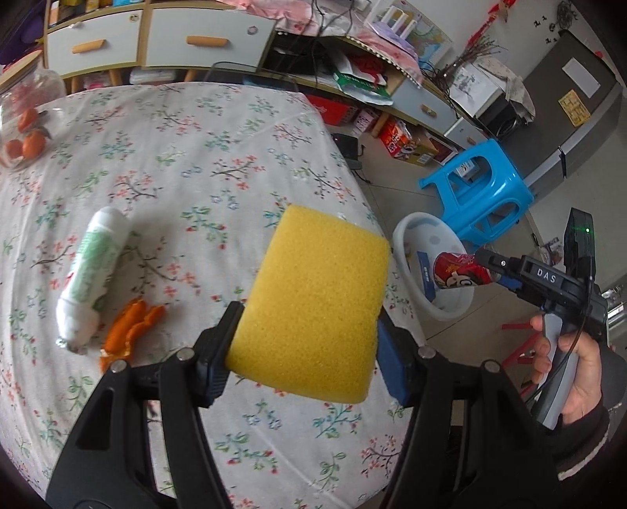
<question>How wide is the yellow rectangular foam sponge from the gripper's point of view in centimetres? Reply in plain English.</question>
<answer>Something like 5.6 centimetres.</answer>
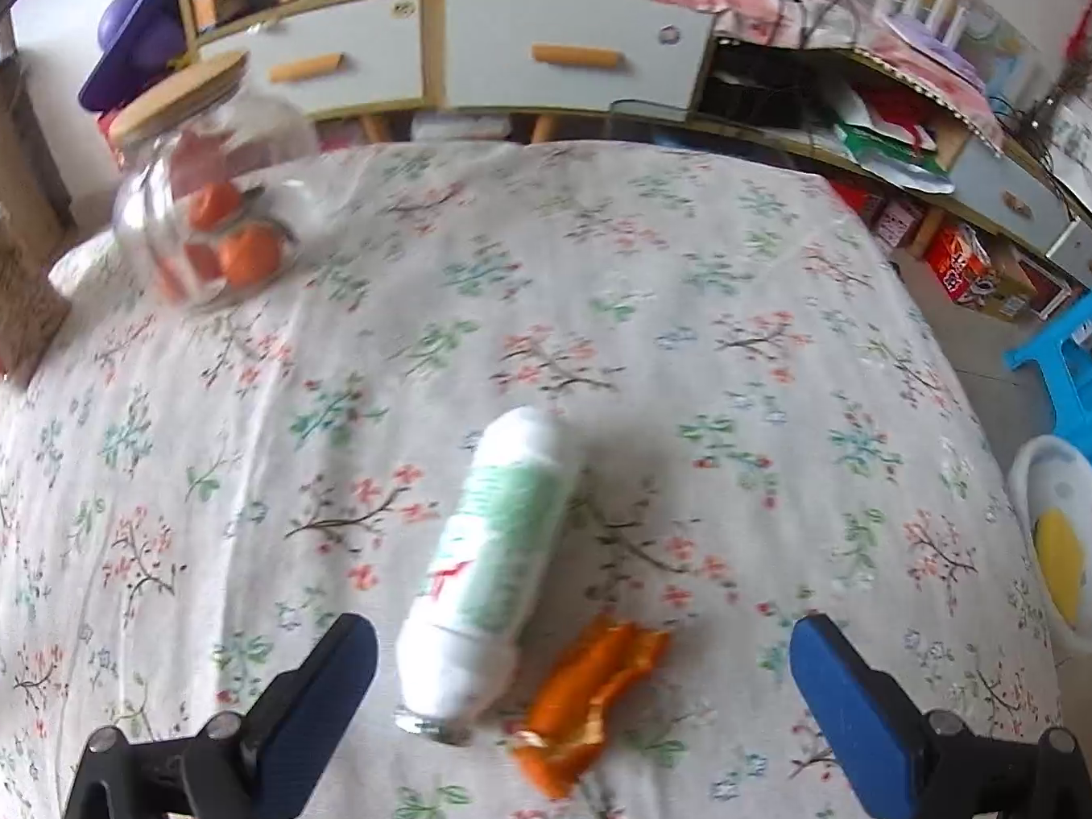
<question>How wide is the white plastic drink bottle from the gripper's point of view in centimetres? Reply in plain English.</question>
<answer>Something like 3.4 centimetres.</answer>
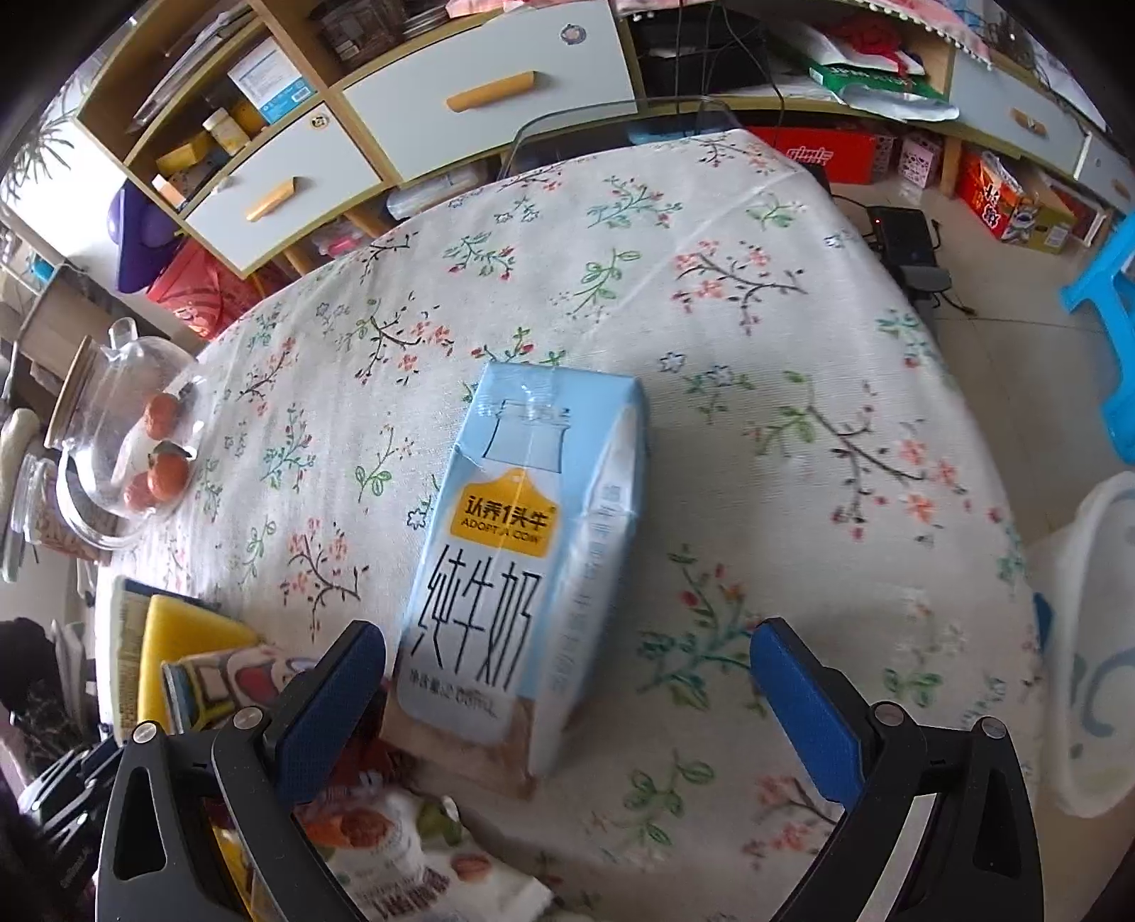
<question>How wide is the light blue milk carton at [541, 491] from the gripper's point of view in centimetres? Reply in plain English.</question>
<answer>Something like 5.2 centimetres.</answer>
